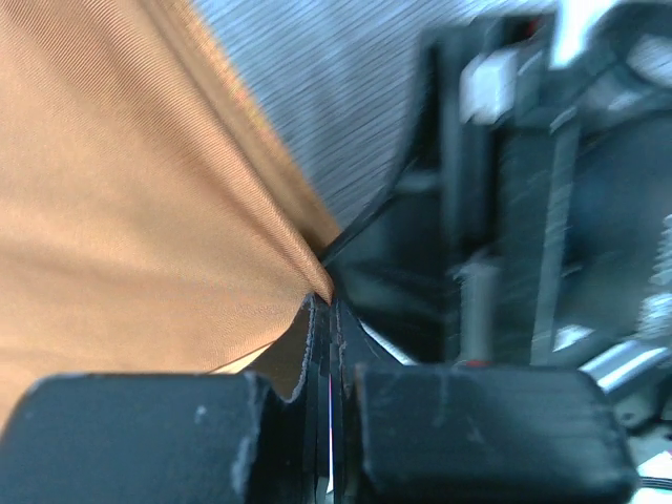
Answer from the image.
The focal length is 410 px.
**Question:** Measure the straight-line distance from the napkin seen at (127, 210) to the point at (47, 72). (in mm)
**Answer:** 53 millimeters

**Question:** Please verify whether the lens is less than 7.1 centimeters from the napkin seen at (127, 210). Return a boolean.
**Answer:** false

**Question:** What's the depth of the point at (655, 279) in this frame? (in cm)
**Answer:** 8.3 centimeters

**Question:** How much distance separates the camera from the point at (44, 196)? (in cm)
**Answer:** 15.4 centimeters

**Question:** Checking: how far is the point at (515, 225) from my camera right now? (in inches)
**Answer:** 3.3 inches

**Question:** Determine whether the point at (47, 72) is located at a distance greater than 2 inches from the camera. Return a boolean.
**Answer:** true

